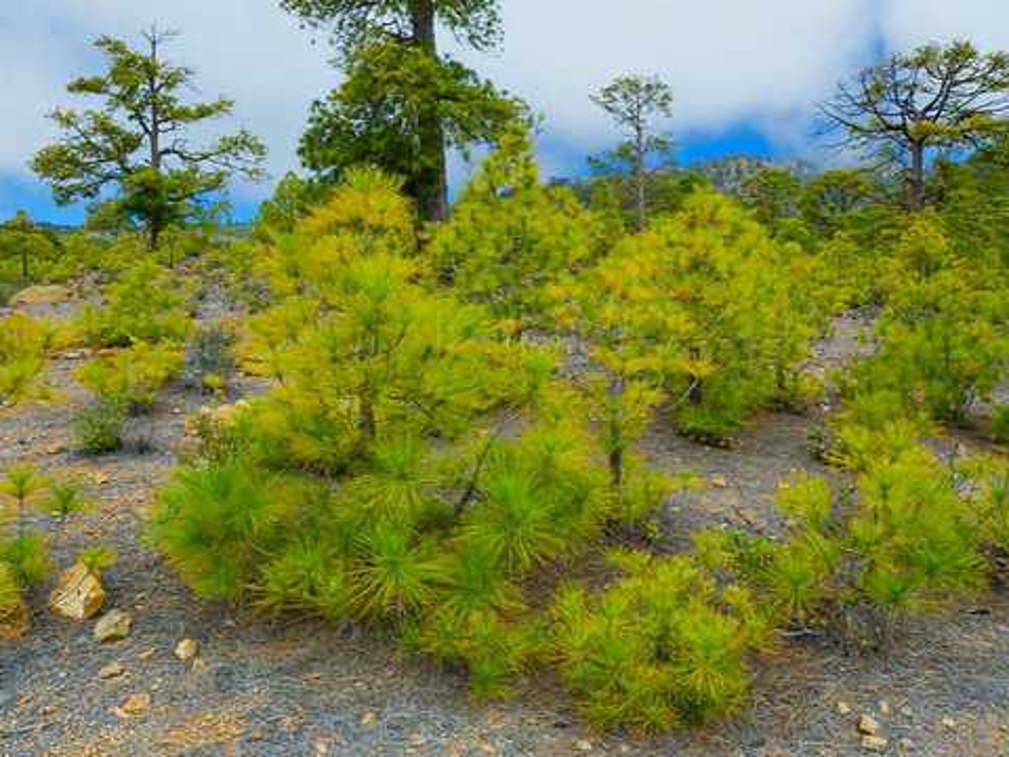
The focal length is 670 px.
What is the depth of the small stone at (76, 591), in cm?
266.2
